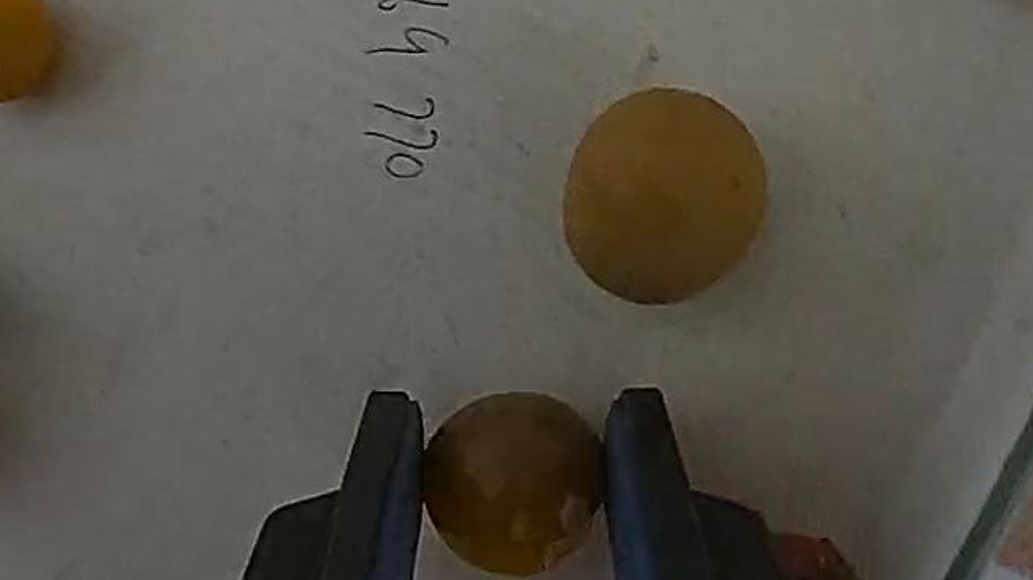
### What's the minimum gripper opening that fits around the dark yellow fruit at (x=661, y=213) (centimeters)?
2.3 cm

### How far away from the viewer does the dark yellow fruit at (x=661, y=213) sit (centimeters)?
About 11.0 cm from the camera.

